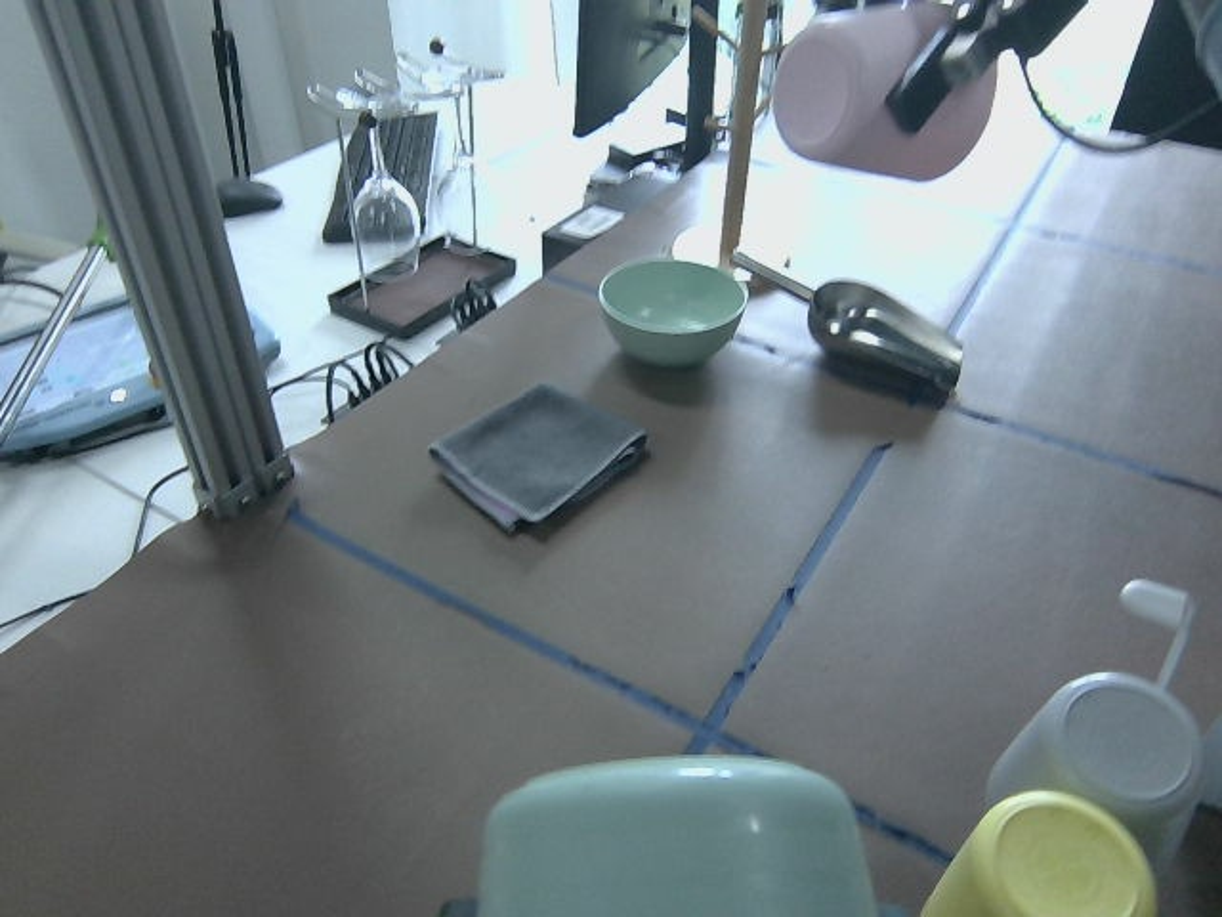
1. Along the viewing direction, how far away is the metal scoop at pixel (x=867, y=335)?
0.81 meters
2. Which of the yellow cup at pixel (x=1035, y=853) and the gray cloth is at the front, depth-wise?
the yellow cup
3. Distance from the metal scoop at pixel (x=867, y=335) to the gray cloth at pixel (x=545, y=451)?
0.33 meters
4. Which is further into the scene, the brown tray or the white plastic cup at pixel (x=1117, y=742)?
the brown tray
